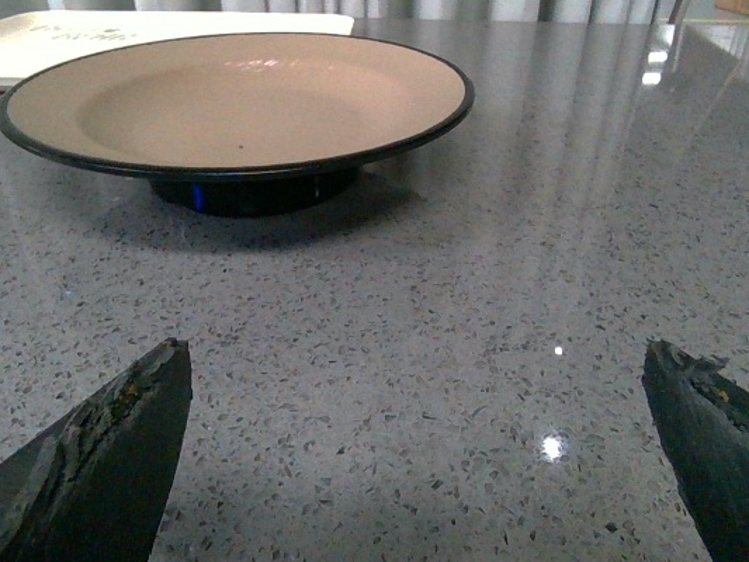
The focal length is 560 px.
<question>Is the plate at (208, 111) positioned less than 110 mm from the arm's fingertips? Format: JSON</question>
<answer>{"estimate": false}</answer>
